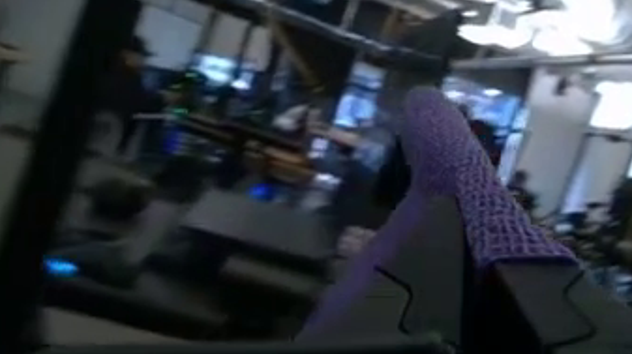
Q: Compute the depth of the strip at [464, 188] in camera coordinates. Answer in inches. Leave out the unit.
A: 4.1
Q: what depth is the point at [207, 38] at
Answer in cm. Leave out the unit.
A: 493.1
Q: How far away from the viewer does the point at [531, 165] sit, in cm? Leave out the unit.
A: 512.0
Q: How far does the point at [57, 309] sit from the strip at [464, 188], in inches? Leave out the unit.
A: 38.4
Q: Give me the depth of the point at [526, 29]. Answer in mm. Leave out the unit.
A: 5034
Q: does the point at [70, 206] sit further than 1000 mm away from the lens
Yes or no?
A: no
